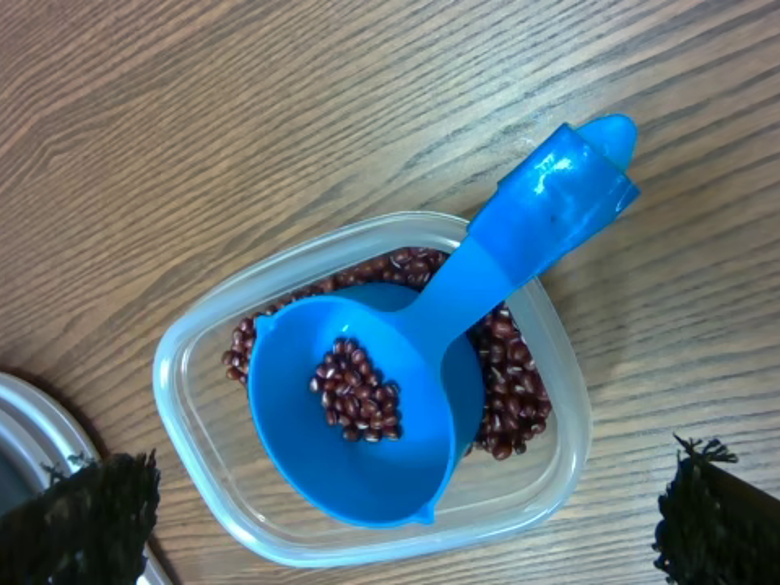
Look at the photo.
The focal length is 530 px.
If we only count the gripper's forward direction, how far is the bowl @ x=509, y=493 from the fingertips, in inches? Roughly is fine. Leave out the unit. 3
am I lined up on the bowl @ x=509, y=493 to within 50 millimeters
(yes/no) no
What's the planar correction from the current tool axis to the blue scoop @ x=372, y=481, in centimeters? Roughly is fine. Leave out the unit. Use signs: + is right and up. (-2, -9)
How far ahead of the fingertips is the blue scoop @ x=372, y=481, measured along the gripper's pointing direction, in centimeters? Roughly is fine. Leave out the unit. 9
